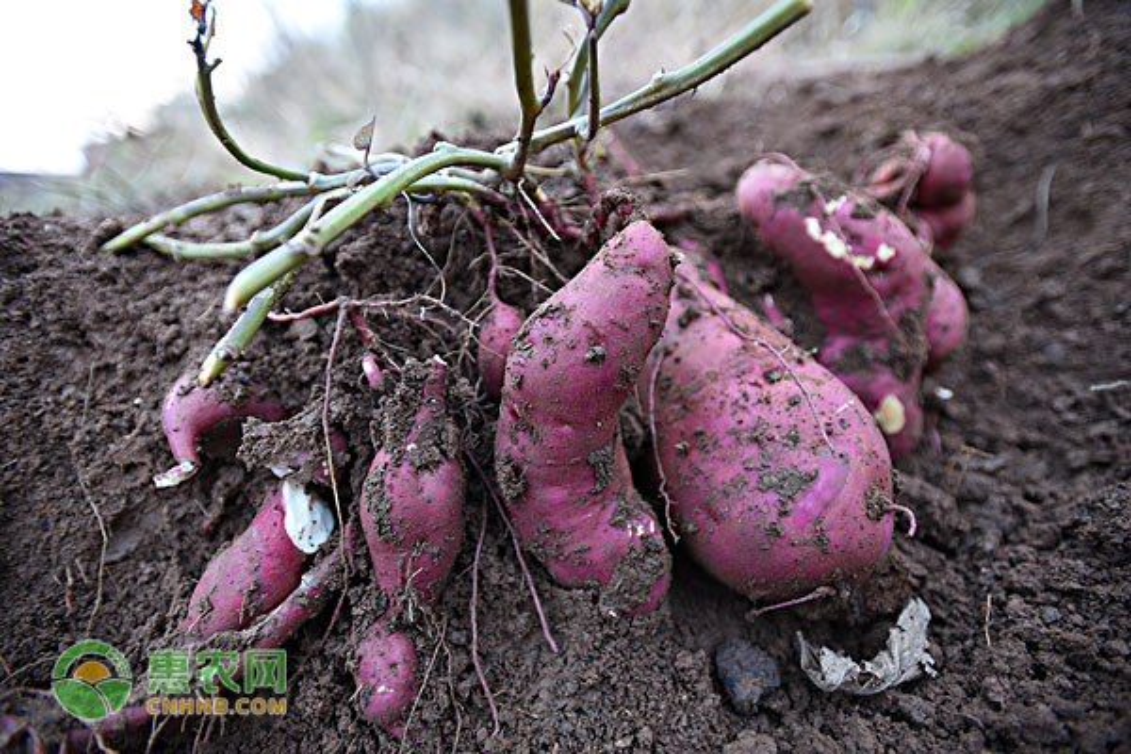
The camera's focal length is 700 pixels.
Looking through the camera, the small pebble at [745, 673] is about 32 centimetres away.
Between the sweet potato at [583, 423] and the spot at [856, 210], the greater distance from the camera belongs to the spot at [856, 210].
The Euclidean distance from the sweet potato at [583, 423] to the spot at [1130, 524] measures 26 centimetres.
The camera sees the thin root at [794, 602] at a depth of 32 centimetres.
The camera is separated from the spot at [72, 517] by 33 centimetres.
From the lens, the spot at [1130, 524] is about 32 centimetres away.
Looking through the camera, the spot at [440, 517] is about 30 centimetres away.
